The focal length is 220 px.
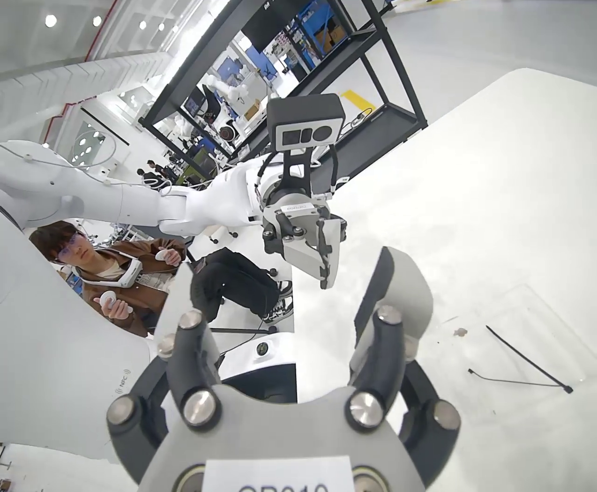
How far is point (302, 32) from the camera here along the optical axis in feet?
10.192

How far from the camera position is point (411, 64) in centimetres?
184.7

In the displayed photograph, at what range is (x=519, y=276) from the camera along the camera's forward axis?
9.04 inches

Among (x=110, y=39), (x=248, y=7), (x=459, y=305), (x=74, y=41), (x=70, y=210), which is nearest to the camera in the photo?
(x=459, y=305)

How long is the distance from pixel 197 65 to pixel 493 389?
3.624ft

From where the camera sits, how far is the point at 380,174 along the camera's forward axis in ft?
1.582

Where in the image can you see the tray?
(537, 297)

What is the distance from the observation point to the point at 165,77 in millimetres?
4400

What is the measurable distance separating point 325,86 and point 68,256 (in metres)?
1.183

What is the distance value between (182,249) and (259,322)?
0.572 meters

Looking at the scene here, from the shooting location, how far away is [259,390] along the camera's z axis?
65.5 cm

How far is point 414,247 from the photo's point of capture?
1.113ft

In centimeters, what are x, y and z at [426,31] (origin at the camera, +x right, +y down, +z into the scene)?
(135.4, -209.8, 196.8)

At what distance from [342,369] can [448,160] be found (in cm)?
39.2

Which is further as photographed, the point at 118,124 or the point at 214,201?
the point at 118,124

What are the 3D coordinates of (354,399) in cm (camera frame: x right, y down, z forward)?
(1.7, 4.0, 5.7)

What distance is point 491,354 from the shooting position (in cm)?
21.4

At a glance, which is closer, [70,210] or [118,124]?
[70,210]
